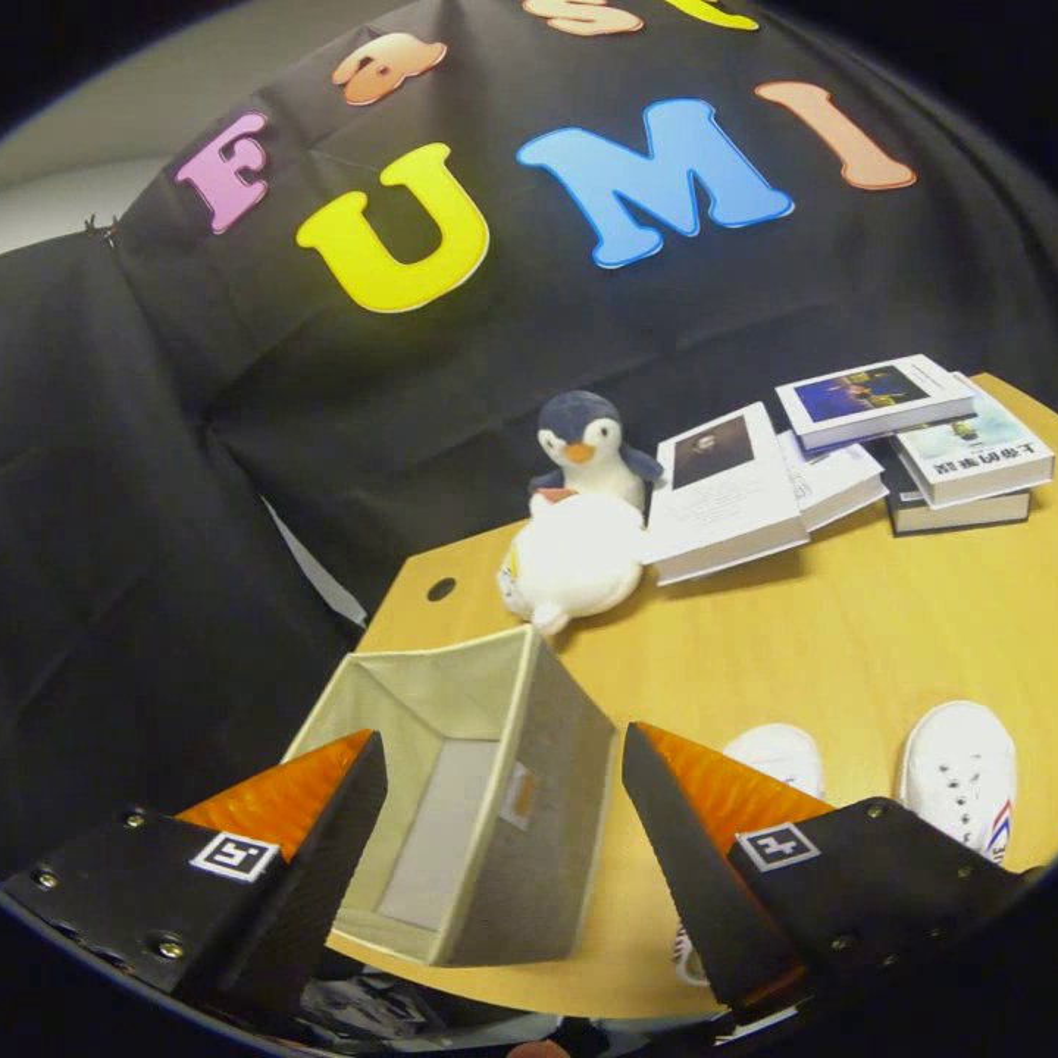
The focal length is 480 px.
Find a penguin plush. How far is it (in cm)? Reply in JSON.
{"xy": [609, 468], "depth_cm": 56.1}
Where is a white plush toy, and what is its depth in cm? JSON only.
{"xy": [576, 553], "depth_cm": 48.8}
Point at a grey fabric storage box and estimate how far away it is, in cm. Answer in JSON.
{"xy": [470, 883], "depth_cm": 17.3}
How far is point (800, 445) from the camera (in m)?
0.48
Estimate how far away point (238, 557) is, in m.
0.94
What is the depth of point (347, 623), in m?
1.13
